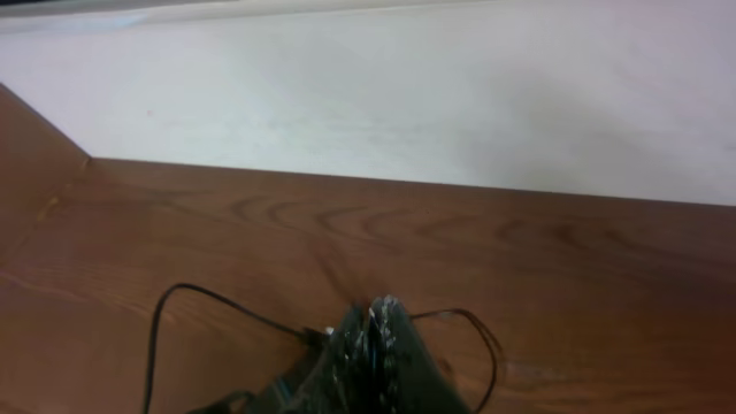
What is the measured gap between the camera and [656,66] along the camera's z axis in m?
0.44

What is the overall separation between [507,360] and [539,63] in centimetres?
40.9

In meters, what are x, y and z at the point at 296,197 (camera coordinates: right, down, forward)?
(-0.143, -0.017, 0.782)

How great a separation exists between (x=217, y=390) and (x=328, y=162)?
0.45 meters

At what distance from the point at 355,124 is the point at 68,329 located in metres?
0.68

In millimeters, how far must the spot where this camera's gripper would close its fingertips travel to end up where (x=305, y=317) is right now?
567

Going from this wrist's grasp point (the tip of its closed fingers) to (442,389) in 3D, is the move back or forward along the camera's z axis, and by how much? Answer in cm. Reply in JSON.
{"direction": "back", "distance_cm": 3.5}

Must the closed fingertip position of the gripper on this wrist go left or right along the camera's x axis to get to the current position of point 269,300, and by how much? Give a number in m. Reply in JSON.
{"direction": "left", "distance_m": 0.168}

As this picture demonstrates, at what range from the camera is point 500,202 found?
679 mm

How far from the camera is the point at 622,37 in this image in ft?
1.39

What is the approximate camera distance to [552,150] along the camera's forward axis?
23.06 inches

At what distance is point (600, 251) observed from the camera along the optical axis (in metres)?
0.59

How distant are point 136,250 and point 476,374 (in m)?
0.71

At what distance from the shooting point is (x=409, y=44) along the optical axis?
19.52 inches

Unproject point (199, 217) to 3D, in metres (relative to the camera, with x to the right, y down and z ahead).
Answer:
(-0.357, 0.028, 0.805)

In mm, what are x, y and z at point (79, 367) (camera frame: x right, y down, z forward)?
(-511, 291, 663)

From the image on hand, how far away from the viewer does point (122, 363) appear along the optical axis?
0.65 metres

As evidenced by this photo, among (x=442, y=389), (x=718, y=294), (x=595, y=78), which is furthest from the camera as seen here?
(x=718, y=294)

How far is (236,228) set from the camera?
768 millimetres

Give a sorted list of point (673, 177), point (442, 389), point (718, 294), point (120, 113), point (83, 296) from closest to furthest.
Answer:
point (442, 389) < point (718, 294) < point (673, 177) < point (83, 296) < point (120, 113)

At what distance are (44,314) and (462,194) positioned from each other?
2.839ft

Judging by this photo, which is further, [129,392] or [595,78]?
[129,392]

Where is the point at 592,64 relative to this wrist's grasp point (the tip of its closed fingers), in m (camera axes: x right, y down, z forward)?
(0.282, -0.208, 0.362)

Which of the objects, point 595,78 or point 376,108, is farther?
point 376,108

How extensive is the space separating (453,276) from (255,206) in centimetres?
43.1

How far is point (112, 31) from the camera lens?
609 millimetres

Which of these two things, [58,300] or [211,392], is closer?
[211,392]
